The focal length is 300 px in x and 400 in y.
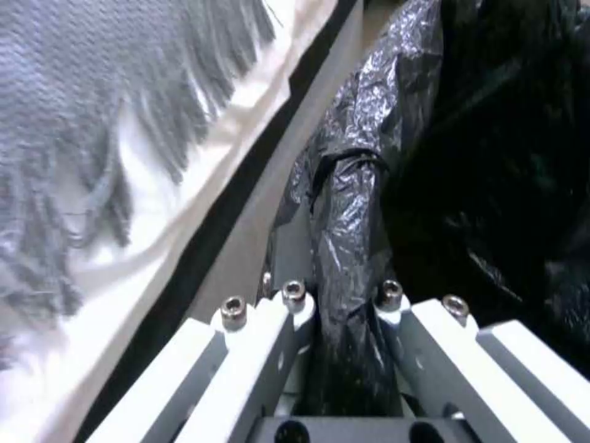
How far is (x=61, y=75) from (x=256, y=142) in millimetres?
297

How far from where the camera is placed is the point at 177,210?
33.2 cm

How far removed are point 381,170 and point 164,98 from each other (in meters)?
0.27

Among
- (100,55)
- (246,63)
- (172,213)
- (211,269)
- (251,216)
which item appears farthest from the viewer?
(251,216)

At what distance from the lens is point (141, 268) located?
1.004ft

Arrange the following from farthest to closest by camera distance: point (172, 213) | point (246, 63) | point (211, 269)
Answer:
point (211, 269), point (246, 63), point (172, 213)

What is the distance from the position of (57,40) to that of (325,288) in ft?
0.89

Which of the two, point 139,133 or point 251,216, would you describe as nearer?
point 139,133

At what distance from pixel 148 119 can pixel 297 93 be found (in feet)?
1.29

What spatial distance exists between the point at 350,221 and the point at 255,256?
20.05 inches

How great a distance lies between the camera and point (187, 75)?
33.6 cm

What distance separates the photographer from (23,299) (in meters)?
0.22

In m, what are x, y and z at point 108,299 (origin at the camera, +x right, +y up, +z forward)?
(-0.173, -0.055, 0.279)

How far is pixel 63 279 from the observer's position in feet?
0.80

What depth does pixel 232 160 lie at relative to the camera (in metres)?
0.43

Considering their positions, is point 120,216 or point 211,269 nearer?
point 120,216

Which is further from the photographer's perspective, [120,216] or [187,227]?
[187,227]

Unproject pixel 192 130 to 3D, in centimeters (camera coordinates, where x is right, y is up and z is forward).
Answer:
(-11.6, 7.8, 34.4)

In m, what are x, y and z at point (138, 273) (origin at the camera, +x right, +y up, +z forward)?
(-0.158, -0.040, 0.305)

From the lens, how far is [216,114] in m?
0.38

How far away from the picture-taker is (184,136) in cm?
33.6

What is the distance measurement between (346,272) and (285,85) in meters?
0.46

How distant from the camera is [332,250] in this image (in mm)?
105
